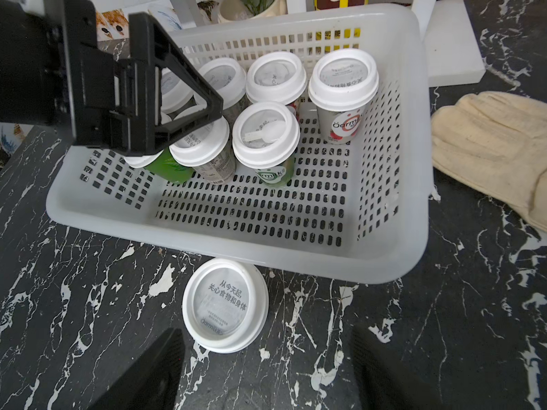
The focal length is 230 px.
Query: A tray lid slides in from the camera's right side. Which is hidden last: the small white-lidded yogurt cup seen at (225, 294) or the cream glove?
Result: the small white-lidded yogurt cup
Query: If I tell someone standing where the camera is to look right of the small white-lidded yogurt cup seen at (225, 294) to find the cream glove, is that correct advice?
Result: yes
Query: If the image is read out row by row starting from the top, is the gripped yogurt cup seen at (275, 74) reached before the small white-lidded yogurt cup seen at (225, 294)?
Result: yes
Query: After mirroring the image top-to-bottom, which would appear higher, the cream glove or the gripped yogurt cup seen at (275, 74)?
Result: the cream glove
